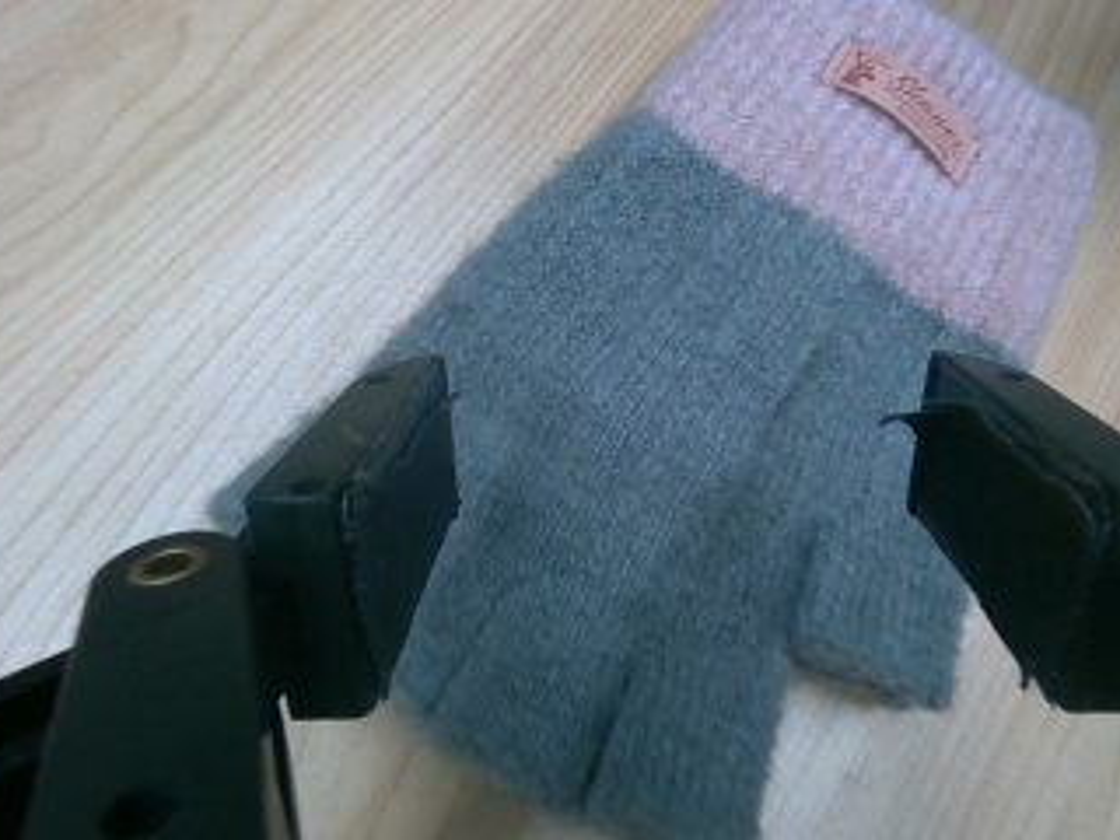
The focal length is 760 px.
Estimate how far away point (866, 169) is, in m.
0.133
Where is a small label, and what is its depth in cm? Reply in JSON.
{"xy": [866, 75], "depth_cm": 13.3}
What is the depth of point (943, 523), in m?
0.095
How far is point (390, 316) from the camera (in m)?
0.147
